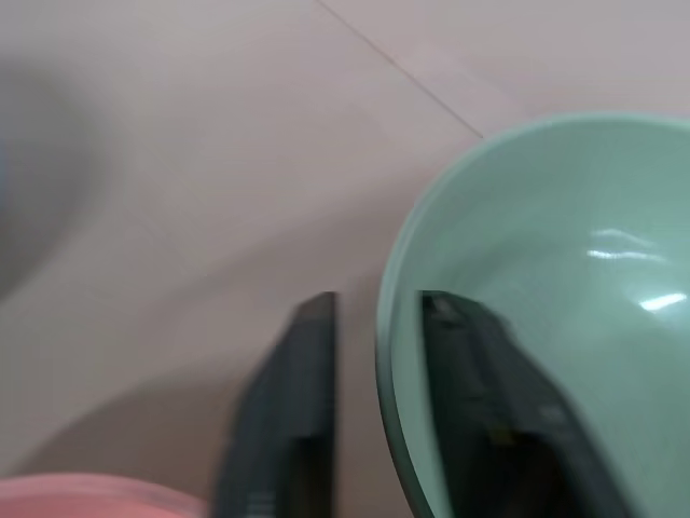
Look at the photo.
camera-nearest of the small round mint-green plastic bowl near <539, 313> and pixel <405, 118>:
small round mint-green plastic bowl near <539, 313>
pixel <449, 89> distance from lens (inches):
8.2
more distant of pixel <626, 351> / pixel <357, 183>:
pixel <357, 183>
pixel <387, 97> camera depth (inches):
8.0
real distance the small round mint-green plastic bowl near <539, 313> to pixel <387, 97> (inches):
4.9
